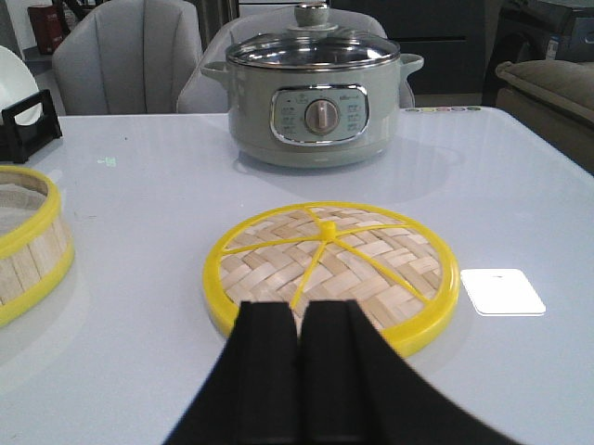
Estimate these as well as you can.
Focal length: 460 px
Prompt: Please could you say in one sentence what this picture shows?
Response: The picture shows a robot's or hand-held gripper over a table with a yellow-rimmed woven lid, a woven basket and an electric cooking pot.

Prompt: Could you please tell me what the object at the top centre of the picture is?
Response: An electric pot with a lid

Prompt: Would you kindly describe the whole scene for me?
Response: A pale tabletop holds several items, with chairs and other furniture behind it. A grey-green pot with a glass lid and a front dial stands at the back, a round woven piece with a yellow rim lies in the middle, and a matching woven basket is partly visible at the left. A small white square lies on the right, and the dark gripper reaches in from the bottom.

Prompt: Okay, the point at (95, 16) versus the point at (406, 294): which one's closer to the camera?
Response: The point at (406, 294)

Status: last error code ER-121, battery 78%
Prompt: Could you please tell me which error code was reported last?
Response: The last error code reported was ER-121.

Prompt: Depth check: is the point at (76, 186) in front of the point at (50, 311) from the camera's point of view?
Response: No

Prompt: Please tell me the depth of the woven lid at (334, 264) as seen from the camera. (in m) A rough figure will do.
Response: Roughly 0.37 m

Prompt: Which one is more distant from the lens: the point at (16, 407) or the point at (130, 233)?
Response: The point at (130, 233)

